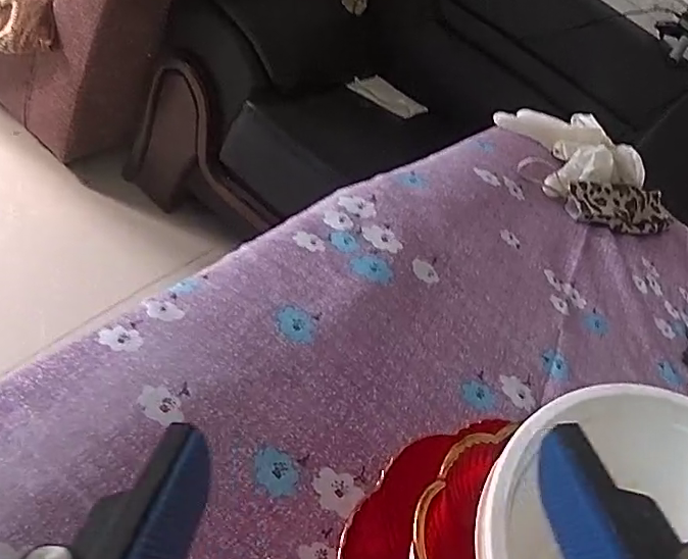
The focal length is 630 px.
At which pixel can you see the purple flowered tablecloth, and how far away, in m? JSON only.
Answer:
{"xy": [195, 377], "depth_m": 0.275}

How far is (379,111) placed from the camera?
145.0cm

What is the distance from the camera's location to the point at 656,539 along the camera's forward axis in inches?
2.99

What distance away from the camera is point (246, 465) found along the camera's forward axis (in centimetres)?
25.7

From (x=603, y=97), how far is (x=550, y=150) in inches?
36.08

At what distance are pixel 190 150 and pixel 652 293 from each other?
110.2cm

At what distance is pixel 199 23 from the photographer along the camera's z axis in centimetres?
126.1

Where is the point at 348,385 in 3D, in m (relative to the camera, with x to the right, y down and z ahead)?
(0.002, 0.053, 0.314)

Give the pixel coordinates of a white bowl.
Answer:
(675, 500)

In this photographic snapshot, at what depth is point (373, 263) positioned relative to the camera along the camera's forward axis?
0.38 m

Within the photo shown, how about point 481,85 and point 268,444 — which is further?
point 481,85

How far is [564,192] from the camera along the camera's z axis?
0.60 m

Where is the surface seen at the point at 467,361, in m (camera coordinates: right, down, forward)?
(0.073, 0.049, 0.368)

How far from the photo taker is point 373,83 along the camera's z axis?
155.3 centimetres

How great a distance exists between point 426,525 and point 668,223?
598mm

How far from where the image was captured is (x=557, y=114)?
1464mm

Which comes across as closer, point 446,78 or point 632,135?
point 632,135

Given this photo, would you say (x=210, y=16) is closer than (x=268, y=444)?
No

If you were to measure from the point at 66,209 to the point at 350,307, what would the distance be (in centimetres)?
120.7
